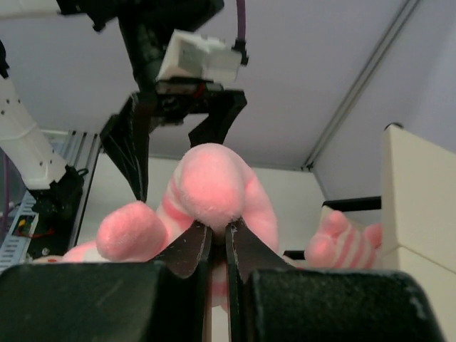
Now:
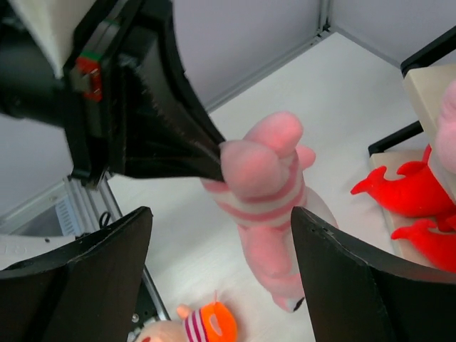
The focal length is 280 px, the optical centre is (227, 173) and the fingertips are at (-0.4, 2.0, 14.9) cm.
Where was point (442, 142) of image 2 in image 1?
[311, 242]
